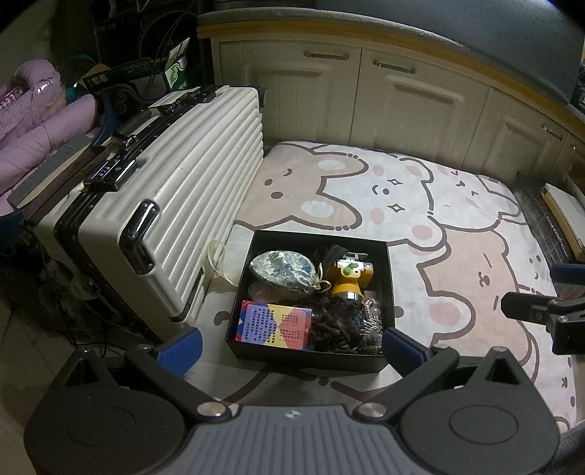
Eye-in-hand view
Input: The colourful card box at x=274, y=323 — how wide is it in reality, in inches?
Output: Around 2.1 inches, I'd say.
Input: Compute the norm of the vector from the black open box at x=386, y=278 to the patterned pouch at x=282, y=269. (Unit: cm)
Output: Estimated: 14.3 centimeters.
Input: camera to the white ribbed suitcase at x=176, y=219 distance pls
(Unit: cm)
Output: I'd say 30.7 centimeters.
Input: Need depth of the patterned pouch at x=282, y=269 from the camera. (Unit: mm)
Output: Estimated at 357 millimeters.
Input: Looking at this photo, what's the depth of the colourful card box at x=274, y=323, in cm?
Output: It's about 32.7 centimeters away.
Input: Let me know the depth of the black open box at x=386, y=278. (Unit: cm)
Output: The depth is 35.8 centimeters.
